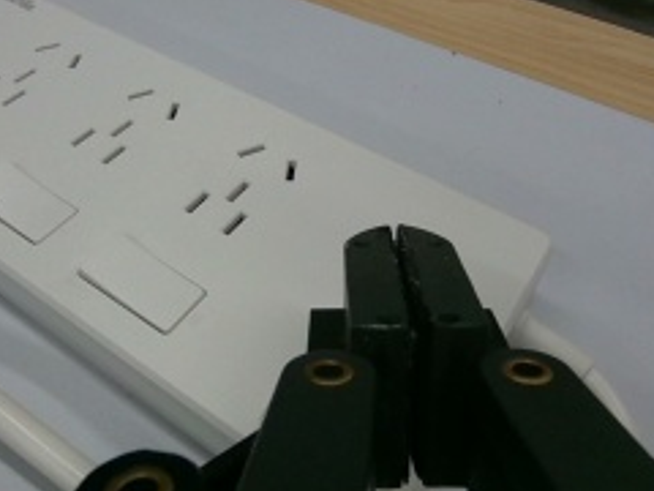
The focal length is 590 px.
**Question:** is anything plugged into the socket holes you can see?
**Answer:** no, all the visible socket holes are empty.

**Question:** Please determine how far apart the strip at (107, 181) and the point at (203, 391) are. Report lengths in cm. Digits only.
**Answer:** 6.8

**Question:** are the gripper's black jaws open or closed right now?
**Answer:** closed

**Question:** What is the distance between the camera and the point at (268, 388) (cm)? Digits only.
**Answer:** 12.3

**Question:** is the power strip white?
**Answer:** yes, the power strip is white.

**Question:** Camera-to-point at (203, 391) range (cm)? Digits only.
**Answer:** 12.3

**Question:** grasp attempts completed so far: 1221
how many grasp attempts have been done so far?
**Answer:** 1221 grasp attempts

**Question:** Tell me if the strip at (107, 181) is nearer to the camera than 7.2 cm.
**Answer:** No.

